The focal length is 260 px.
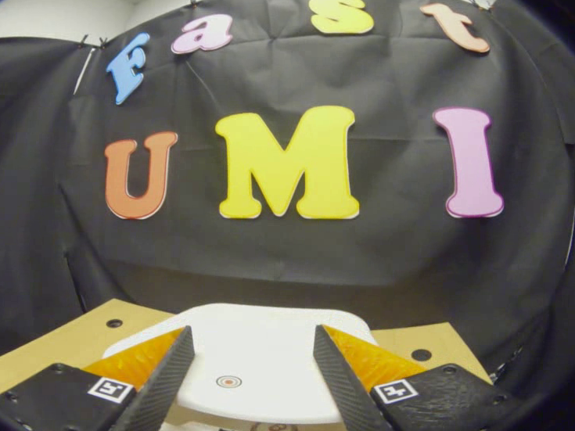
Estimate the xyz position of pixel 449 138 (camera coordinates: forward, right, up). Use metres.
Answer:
(0.471, 0.386, 0.206)

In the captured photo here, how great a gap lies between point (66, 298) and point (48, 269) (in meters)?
0.172

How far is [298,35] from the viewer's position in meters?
0.541

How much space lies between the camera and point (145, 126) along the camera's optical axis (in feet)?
2.155

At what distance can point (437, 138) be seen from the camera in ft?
1.591

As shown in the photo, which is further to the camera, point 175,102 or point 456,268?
point 175,102

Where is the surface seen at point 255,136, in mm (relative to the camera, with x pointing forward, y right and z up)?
(589, -76, 223)

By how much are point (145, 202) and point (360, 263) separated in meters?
0.637

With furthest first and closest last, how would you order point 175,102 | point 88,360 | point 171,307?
point 171,307 → point 175,102 → point 88,360

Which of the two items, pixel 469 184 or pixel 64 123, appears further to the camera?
pixel 64 123

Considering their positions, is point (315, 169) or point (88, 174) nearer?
point (315, 169)

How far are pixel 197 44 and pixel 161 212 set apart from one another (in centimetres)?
64.5

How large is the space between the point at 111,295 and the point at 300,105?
0.990m

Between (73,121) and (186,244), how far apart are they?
840mm

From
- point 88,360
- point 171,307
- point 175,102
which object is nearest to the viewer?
point 88,360

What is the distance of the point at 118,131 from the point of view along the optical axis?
2.223ft

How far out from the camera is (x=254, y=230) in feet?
2.041

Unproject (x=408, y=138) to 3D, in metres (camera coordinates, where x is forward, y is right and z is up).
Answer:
(0.509, 0.286, 0.201)

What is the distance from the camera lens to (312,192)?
57.6cm

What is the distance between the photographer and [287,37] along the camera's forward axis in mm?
549

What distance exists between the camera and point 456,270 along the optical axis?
51.1cm

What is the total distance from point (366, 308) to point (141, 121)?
920 mm

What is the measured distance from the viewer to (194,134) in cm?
62.8
